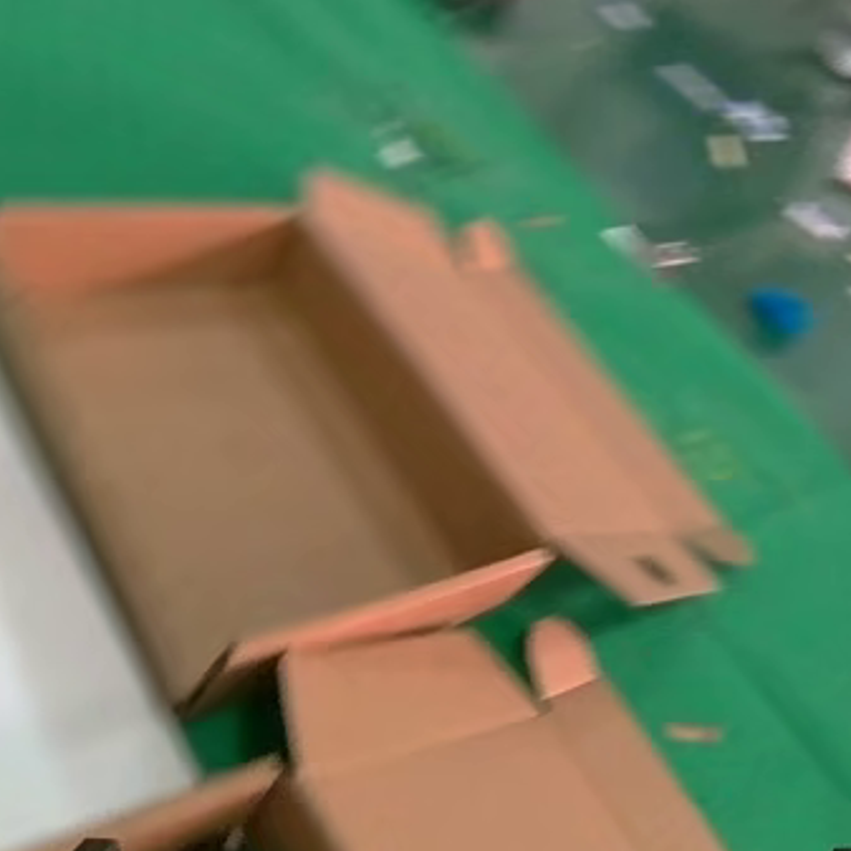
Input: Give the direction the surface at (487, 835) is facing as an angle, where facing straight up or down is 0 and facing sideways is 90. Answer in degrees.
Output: approx. 22°
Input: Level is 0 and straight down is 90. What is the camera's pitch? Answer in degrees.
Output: approx. 37°
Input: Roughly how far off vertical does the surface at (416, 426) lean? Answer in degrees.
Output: approx. 4°
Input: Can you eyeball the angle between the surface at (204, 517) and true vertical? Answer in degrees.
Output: approx. 88°
